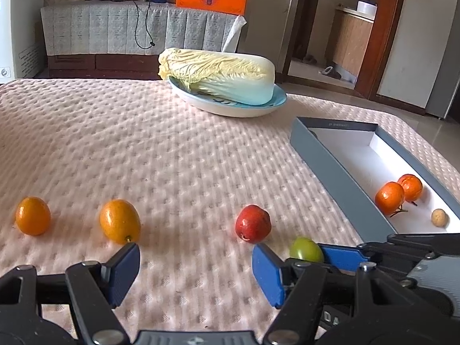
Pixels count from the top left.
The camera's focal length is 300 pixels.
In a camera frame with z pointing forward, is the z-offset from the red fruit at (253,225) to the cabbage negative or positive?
Positive

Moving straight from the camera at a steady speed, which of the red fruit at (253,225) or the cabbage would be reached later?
The cabbage

